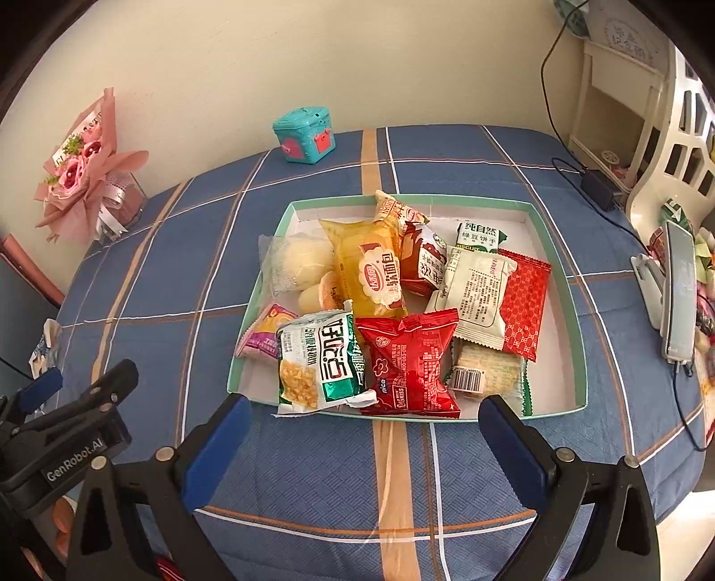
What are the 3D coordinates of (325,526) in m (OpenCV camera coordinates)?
(-0.028, 0.160, 0.162)

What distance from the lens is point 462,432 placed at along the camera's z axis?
0.188 meters

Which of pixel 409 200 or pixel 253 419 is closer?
pixel 253 419

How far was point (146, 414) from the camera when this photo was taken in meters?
0.228

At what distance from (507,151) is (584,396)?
41.2cm

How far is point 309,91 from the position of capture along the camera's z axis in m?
0.401

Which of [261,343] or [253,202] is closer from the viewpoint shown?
[261,343]

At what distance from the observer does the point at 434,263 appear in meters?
0.228

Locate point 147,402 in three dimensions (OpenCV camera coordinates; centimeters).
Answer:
(-25.1, 10.2, 23.6)

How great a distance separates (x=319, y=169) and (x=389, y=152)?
0.114 meters

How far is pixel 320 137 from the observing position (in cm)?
37.9

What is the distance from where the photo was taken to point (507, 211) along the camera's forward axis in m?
0.273

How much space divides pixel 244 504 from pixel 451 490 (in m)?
0.168

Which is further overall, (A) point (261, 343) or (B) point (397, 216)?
(B) point (397, 216)

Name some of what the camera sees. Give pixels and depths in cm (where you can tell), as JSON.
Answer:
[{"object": "shallow green-rimmed white tray", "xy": [577, 313]}, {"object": "pink pack", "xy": [262, 333], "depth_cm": 21.2}, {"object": "green-and-white pack", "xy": [320, 362], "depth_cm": 16.8}, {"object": "yellow bread pack", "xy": [369, 268], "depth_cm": 19.5}, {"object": "red pouch", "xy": [407, 362], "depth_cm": 16.6}, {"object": "red flat pack", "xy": [525, 300], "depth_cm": 20.6}]

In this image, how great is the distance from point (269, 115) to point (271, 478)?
2.007 feet

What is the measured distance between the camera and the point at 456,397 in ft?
0.654

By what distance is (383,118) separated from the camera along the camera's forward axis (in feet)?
1.479
